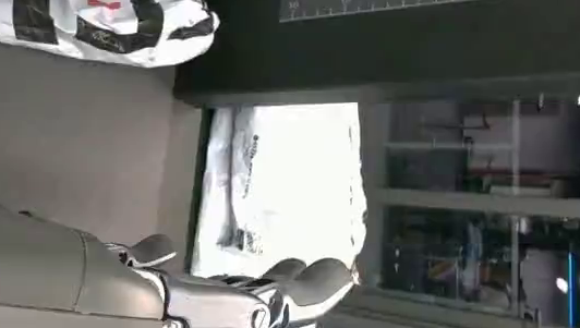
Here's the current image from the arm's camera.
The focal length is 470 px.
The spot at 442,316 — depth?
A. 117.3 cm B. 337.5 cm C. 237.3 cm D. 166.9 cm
C

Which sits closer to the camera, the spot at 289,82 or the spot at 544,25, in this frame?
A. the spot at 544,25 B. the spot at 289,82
A

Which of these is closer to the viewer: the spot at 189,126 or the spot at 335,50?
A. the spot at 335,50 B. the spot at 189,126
A

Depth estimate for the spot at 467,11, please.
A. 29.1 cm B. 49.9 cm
A

